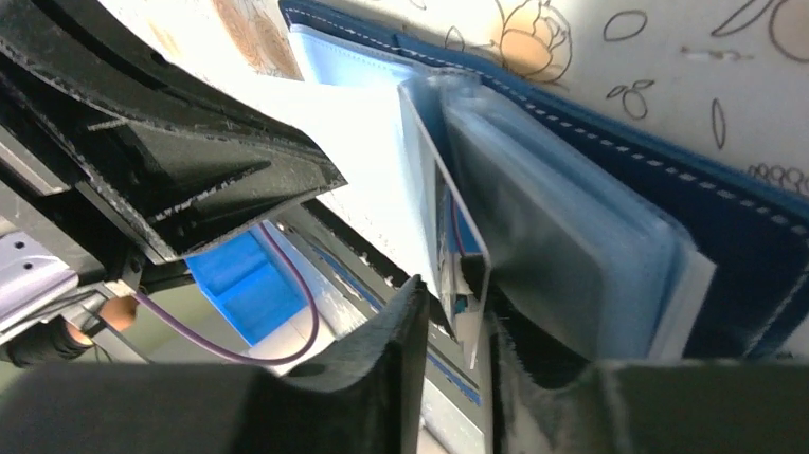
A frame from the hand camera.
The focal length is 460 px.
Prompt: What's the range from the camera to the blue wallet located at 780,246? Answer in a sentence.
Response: In camera coordinates, the blue wallet located at 780,246 has a depth of 7.2 cm.

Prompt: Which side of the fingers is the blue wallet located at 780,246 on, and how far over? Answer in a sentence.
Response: Compared with the fingertips, the blue wallet located at 780,246 sits off to the side by 5.3 cm to the right.

